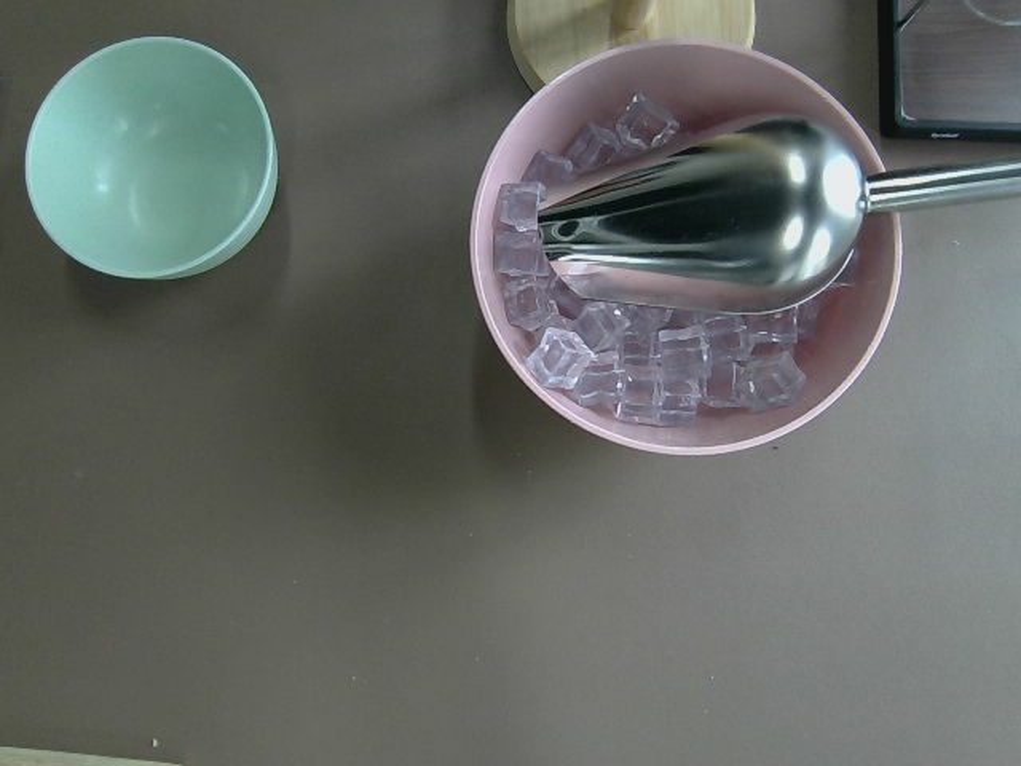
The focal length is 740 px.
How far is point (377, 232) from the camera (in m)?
0.444
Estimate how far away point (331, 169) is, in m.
0.449
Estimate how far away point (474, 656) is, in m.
0.414
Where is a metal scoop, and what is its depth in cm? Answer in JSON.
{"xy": [742, 222], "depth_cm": 32.7}
